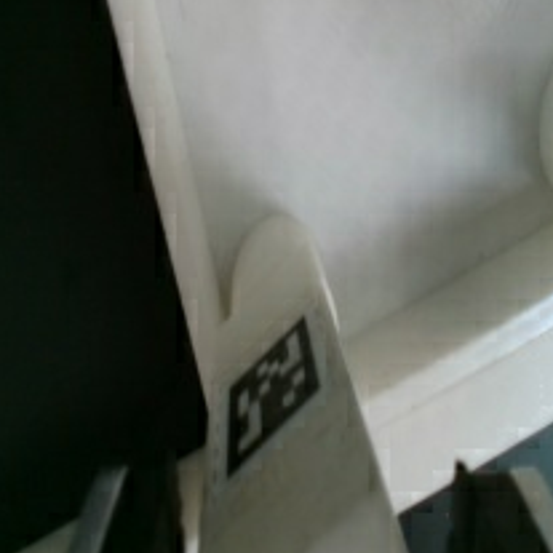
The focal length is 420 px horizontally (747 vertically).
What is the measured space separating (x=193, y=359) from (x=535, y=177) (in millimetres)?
130

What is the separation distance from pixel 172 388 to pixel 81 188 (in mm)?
50

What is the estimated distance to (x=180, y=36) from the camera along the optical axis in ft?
0.425

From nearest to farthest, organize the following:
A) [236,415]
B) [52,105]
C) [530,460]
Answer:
[236,415]
[52,105]
[530,460]

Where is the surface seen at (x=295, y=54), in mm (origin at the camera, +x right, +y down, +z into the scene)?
(6, -40, 134)

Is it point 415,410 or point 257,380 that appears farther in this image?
point 415,410

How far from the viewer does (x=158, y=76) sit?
116 mm

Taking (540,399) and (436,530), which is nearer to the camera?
(540,399)

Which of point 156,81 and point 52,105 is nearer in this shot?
point 156,81

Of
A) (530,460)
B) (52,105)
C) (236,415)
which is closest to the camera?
(236,415)

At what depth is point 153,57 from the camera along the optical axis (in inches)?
4.52

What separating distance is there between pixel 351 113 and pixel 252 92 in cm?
3.3

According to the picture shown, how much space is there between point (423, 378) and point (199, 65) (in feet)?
0.293

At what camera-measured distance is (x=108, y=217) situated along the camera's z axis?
0.141 meters

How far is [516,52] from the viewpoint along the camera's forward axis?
0.465 ft

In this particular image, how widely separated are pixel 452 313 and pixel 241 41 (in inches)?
3.42

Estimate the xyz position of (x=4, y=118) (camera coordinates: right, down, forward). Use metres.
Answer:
(-0.084, -0.027, 0.132)

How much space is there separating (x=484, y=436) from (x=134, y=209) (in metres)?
0.124

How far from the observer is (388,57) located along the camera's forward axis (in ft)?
0.452

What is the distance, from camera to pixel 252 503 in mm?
73

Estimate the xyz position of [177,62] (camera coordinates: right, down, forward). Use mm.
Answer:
(-30, -37, 131)

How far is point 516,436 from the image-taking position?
0.464ft

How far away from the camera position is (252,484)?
0.250 ft
